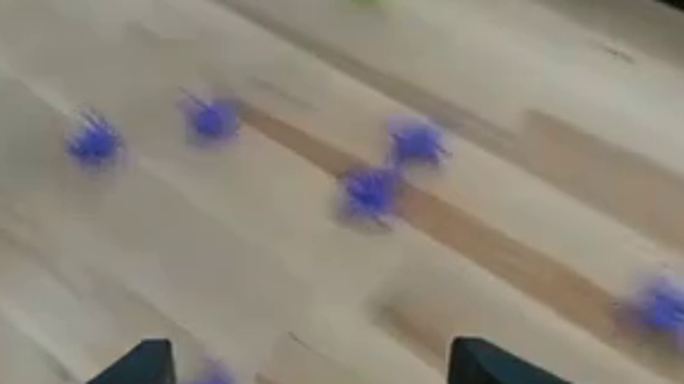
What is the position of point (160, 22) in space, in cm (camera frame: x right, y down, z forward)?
(-9.0, -8.4, 38.1)

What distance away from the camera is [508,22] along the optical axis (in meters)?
0.356

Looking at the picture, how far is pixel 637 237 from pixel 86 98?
9.92 inches

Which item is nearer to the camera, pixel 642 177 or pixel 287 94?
pixel 642 177

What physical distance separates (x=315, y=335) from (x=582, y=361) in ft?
0.329

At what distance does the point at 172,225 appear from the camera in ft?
1.105

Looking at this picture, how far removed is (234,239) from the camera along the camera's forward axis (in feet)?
1.084

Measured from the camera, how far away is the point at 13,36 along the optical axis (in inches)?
15.34

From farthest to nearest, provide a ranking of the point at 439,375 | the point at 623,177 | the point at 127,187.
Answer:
1. the point at 127,187
2. the point at 623,177
3. the point at 439,375

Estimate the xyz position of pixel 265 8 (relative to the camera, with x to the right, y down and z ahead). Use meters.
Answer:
(-0.038, -0.088, 0.376)

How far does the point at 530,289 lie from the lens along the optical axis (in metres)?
0.307

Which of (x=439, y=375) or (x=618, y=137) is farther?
(x=618, y=137)

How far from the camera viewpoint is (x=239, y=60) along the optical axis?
0.366m

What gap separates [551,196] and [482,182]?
0.027m

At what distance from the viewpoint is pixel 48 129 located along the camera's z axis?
0.364 metres

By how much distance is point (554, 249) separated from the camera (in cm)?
31.3

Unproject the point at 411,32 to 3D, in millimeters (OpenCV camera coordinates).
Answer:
(30, -72, 360)

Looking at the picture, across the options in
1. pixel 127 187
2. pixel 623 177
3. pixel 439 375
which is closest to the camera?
pixel 439 375

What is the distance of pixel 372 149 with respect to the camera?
13.36 inches

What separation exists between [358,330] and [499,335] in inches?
2.11

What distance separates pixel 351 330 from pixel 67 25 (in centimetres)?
21.7

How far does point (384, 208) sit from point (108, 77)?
0.152 m

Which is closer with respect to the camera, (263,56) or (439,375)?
(439,375)
